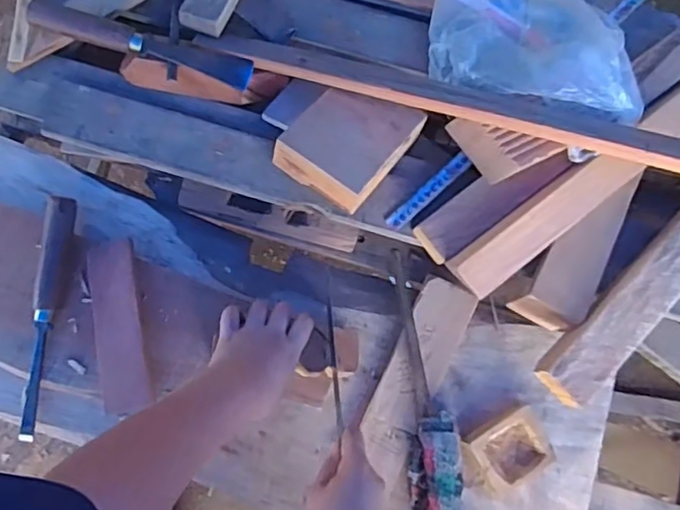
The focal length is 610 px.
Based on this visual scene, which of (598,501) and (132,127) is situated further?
(598,501)

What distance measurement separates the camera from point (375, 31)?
0.726 meters

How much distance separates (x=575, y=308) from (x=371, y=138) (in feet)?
0.941

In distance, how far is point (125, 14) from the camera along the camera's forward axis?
68.4 cm

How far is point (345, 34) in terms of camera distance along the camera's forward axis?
0.719m

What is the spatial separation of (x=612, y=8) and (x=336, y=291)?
0.503m

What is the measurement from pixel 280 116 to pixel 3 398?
44.8 centimetres

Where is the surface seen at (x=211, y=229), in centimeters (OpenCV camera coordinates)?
(-16.1, -3.3, 74.7)

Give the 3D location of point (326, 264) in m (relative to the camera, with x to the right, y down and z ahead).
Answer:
(-0.019, 0.009, 0.757)

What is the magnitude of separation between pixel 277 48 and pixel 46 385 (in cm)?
46.0

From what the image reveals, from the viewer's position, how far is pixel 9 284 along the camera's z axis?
2.275 feet

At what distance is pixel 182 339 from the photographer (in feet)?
2.264

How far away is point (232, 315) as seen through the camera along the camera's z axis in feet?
2.061

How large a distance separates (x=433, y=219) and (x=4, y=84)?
20.72 inches

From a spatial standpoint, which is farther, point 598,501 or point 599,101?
point 598,501

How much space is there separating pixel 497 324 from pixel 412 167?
215mm

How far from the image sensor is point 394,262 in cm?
73.6

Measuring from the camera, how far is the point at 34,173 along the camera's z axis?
0.720 meters

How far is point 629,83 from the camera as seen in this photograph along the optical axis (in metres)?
0.660

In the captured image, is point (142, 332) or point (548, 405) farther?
point (548, 405)

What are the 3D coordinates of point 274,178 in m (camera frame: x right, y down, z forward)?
(-0.077, -0.091, 0.696)
